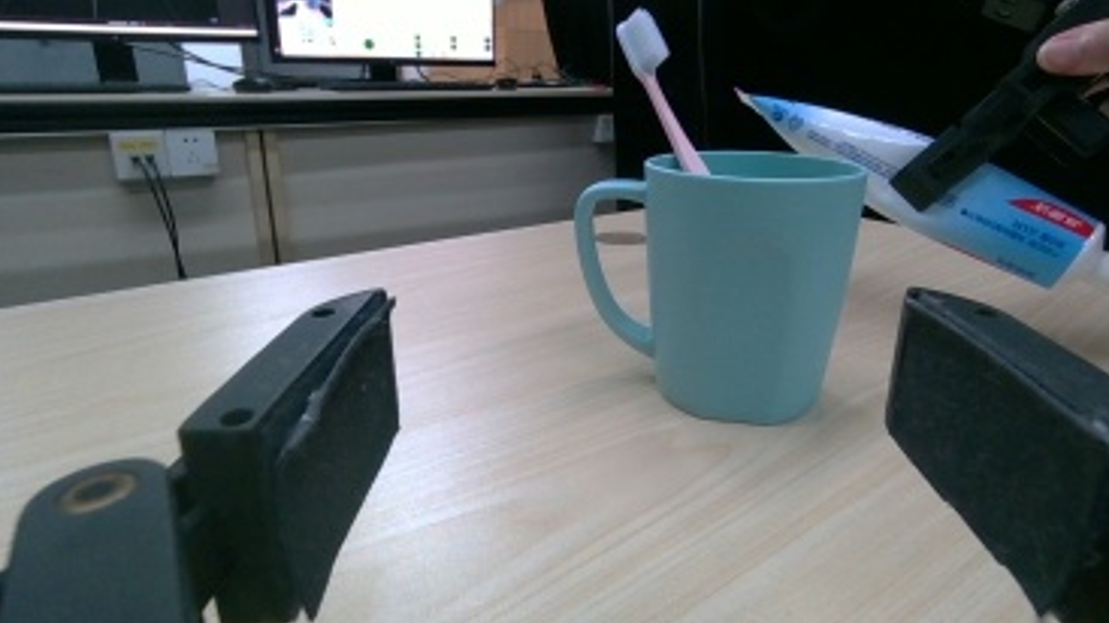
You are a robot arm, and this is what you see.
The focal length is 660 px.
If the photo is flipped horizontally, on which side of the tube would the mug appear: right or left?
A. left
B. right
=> B.
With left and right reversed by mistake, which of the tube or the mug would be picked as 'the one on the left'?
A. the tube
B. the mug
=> A.
